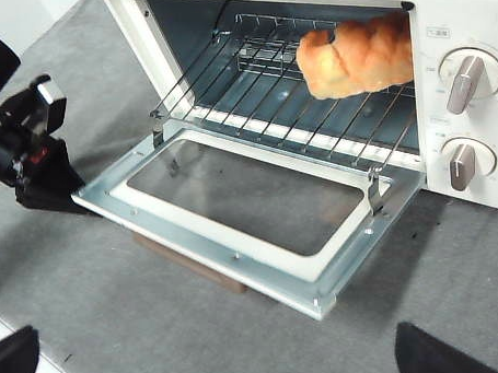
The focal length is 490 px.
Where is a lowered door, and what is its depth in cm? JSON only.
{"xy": [246, 218], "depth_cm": 49.1}
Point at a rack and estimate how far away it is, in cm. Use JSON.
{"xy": [274, 82], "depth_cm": 50.8}
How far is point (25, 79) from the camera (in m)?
0.84
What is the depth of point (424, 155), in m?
0.38
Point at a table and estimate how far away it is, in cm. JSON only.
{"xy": [187, 366], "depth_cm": 42.0}
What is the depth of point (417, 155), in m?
0.39
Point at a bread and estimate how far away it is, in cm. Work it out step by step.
Position in the image: (356, 56)
Opposite edges: (348, 21), (362, 91)
Size in pixels = √((362 − 348)² + (91 − 21)²) = 71 px
Real size ≈ 5.3 cm
Depth = focal length × real size ÷ size in pixels = 490 × 5.3 ÷ 71 = 36.6 cm
